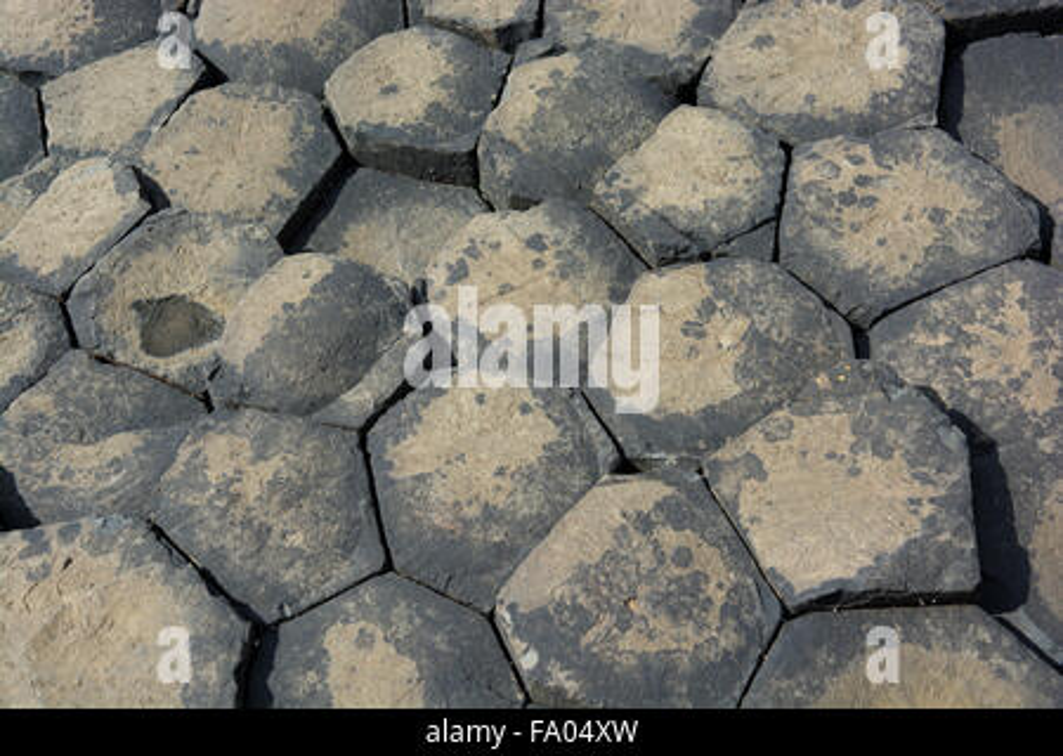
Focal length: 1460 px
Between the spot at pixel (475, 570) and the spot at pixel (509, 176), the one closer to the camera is the spot at pixel (475, 570).
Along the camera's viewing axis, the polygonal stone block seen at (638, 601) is 2.31 m out.
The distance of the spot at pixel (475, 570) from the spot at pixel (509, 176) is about 0.82 m.
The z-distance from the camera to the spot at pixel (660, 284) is 2.62 m.
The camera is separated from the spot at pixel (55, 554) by 2.36 m.
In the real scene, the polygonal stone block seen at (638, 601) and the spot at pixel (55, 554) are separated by 0.94 m, point to point.
